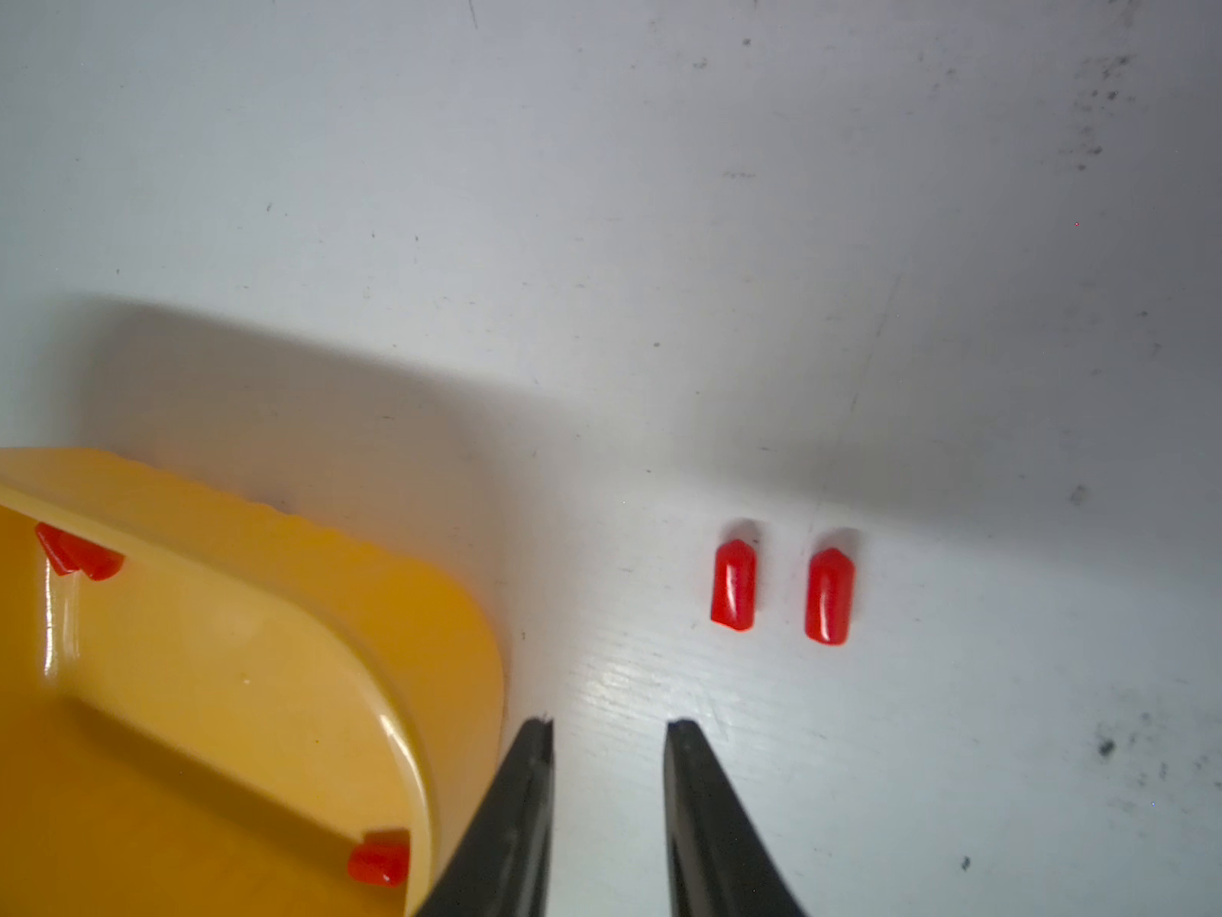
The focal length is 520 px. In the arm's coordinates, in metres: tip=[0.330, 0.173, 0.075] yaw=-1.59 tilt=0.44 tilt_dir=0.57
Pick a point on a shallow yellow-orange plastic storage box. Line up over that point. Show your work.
Shallow yellow-orange plastic storage box: pixel (148, 740)
Going straight down, the gripper lands at: (655, 607)
Error right in the image ≈ -0.220 m
Error up in the image ≈ -0.078 m
Image right, in the arm's axes = (cos(yaw), sin(yaw)) = (cos(-1.59), sin(-1.59)) = (-0.019, -1.000)
Image up, in the arm's axes = (-sin(yaw), cos(yaw)) = (1.000, -0.019)
Move = error right × image right + error up × image up = -0.220 × (-0.019, -1.000) + (-0.078) × (1.000, -0.019) = (-0.074, 0.221) m
Goal = tip + move = (0.330, 0.173) + (-0.074, 0.221) = (0.256, 0.394) m
Distance to move = √((-0.074)² + 0.221²) = 0.233 m
Lined up to begin with (within 0.02 m)? 0.233 ≥ 0.02, so no
